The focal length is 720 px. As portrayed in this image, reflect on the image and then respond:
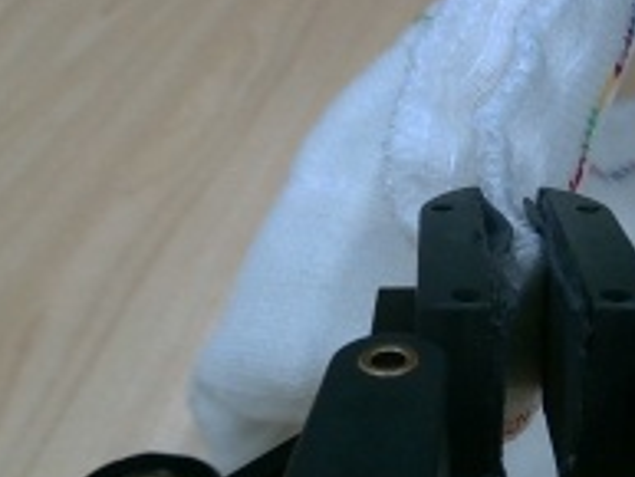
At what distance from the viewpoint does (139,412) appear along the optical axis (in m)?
0.189

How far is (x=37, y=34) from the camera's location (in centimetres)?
29.5

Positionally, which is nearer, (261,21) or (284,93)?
(284,93)

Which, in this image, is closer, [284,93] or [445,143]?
[445,143]

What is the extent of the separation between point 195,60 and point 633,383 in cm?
22.2

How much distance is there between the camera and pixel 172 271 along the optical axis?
8.39 inches

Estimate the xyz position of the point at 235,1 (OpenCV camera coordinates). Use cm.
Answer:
(-2.9, -8.8, 28.1)

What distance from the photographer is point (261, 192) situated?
8.77 inches

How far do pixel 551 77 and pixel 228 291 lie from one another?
4.69 inches

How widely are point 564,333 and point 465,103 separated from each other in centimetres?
4.2

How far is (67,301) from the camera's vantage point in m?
0.216

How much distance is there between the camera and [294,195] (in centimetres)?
21.1

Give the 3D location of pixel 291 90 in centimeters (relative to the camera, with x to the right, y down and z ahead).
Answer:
(-0.8, -4.9, 24.6)

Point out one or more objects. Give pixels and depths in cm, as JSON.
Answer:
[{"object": "cloth", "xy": [505, 136], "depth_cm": 10.1}]

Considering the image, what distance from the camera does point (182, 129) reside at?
0.246 metres

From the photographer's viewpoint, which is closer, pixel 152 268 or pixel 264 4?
pixel 152 268

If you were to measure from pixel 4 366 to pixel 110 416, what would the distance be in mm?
37

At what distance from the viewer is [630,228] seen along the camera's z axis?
0.183 metres
